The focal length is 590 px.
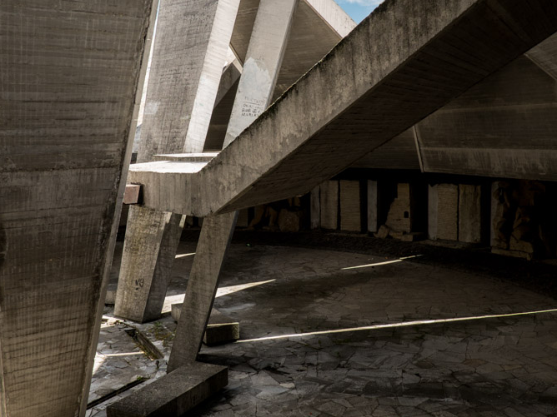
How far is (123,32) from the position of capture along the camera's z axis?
15.3 ft

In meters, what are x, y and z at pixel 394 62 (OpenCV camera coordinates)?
(0.97, -1.22, 4.89)

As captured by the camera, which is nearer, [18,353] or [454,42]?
[454,42]

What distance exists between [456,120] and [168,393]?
355 inches

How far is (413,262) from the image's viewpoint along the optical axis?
1532 centimetres

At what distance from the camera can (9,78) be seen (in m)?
4.47

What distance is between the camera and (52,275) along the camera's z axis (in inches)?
218

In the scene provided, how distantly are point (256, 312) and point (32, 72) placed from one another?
762cm

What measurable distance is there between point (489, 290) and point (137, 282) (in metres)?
7.26

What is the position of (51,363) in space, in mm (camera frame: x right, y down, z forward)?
(-2357, 1609, 6051)

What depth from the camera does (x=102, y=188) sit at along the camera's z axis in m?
5.38

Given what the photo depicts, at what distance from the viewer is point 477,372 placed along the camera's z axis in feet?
26.7

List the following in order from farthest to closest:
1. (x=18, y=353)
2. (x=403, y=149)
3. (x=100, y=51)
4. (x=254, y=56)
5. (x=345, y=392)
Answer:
(x=403, y=149), (x=254, y=56), (x=345, y=392), (x=18, y=353), (x=100, y=51)

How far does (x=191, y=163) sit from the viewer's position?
911cm

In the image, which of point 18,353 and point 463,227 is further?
point 463,227

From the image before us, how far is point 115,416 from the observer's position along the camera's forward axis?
264 inches

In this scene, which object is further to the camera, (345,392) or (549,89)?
(549,89)

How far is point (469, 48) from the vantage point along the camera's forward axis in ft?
16.3

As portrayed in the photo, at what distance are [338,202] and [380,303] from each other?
7.68 meters

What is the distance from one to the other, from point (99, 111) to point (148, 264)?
256 inches

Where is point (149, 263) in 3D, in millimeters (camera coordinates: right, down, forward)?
(-2442, 1044, 11079)

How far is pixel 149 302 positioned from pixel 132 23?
7.34 meters

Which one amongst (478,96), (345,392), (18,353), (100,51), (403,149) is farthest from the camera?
(403,149)
